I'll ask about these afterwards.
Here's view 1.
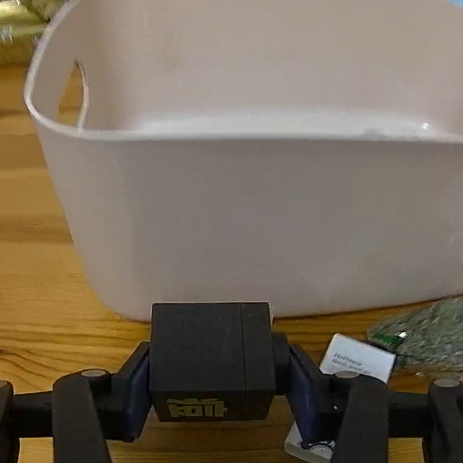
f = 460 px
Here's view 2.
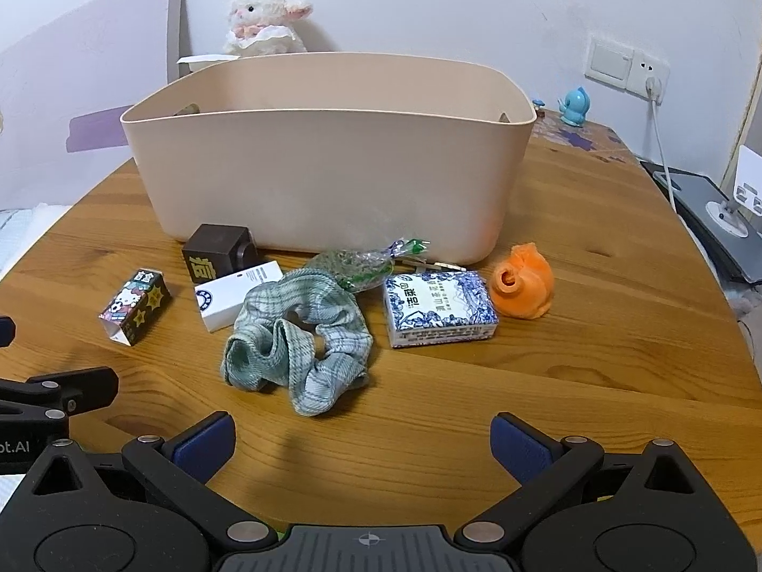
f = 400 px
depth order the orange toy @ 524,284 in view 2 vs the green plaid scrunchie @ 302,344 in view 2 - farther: The orange toy.
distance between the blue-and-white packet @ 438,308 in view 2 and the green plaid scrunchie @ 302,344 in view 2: 0.084 m.
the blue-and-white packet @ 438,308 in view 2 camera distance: 0.229 m.
